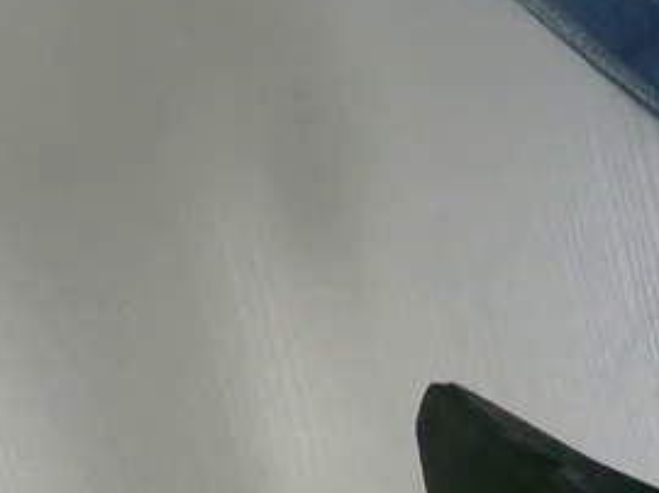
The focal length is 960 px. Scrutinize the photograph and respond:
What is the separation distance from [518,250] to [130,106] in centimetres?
13.7

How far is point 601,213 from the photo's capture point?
0.32m

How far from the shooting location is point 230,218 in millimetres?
328

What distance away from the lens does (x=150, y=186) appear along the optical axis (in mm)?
329

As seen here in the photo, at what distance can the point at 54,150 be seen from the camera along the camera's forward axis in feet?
1.08

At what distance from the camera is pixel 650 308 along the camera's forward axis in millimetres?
320

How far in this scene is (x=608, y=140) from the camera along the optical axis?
0.31 meters

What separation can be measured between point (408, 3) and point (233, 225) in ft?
0.30

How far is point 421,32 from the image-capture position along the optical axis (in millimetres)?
313

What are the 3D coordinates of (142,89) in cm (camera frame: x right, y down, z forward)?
(-6.4, -5.4, 32.4)

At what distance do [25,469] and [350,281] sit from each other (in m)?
0.14

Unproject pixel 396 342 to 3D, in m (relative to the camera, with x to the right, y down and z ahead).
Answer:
(0.021, 0.032, 0.328)

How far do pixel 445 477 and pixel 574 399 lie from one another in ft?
0.64

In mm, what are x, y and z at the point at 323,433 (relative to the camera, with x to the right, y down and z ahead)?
(-3, 65, 335)

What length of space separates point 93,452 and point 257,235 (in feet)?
0.34

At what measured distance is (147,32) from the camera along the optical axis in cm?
32.1

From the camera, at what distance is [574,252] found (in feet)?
1.05

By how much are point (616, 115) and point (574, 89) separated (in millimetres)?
15
